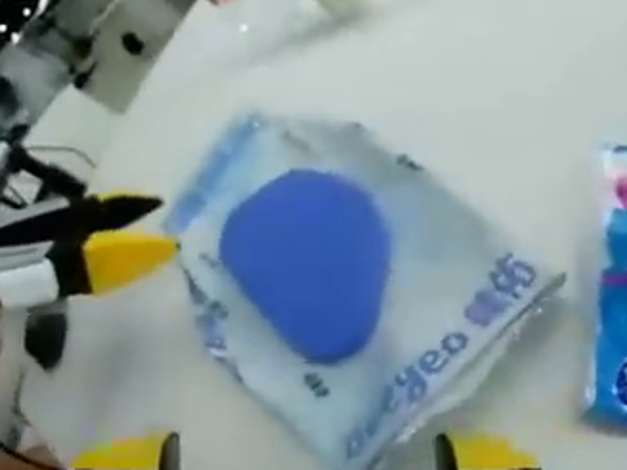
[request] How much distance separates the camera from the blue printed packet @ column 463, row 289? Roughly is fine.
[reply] 14 centimetres
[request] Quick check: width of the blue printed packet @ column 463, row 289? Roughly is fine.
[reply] 12 centimetres
